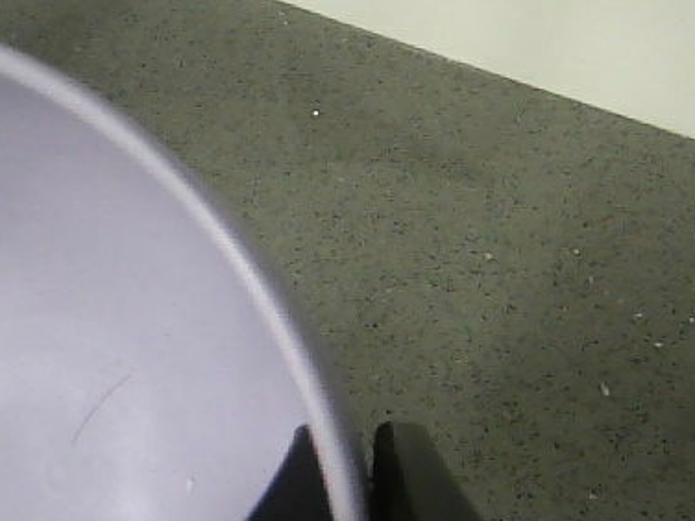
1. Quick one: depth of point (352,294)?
Roughly 0.524 meters from the viewpoint.
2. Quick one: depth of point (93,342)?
Roughly 0.150 meters from the viewpoint.
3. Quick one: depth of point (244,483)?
Roughly 0.136 meters from the viewpoint.
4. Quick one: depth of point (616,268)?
Roughly 0.522 meters from the viewpoint.
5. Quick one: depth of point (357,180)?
Roughly 0.572 meters from the viewpoint.
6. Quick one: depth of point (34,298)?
Roughly 0.151 meters from the viewpoint.
